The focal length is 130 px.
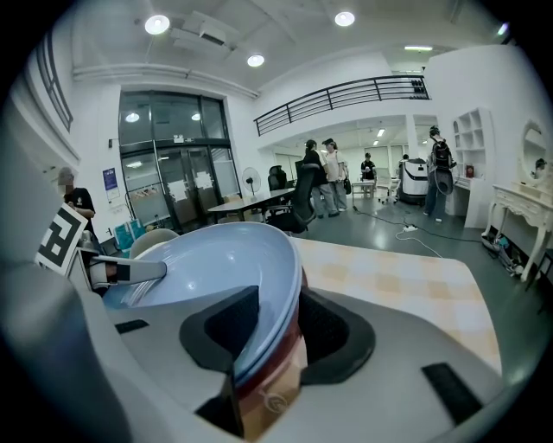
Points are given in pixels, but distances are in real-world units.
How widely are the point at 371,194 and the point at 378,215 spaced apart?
1.811 metres

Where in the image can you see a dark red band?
[276, 356]

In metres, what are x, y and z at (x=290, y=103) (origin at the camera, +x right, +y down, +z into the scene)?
(0.435, -4.147, 3.578)

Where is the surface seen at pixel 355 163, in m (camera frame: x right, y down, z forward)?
(4.092, -3.189, 5.982)

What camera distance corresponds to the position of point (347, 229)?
1.915 metres

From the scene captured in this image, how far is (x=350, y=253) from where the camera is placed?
0.199m

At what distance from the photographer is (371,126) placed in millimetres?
3145

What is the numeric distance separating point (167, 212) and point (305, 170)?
362.6cm

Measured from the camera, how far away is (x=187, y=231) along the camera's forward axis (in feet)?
10.784

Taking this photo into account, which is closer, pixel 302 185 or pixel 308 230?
pixel 302 185

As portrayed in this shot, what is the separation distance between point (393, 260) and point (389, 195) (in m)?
3.858

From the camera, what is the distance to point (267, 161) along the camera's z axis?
537.7 centimetres

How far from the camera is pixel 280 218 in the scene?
141.6 cm

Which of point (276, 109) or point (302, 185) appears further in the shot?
point (276, 109)

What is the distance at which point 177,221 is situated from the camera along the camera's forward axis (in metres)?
3.064

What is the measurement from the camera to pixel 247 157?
14.974 feet

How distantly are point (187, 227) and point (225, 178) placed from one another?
2119 mm

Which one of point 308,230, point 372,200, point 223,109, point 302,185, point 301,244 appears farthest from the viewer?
point 223,109
